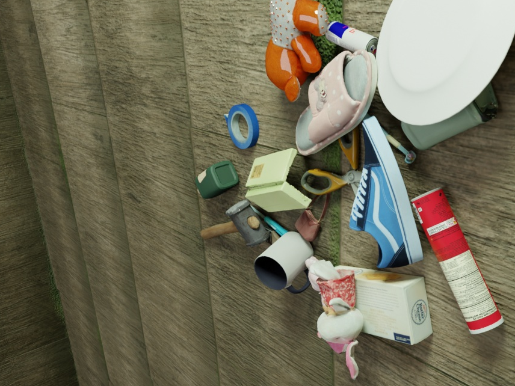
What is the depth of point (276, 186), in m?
1.046
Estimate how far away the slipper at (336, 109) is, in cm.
89.8
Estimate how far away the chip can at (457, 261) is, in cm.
81.8
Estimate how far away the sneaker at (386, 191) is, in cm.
85.2
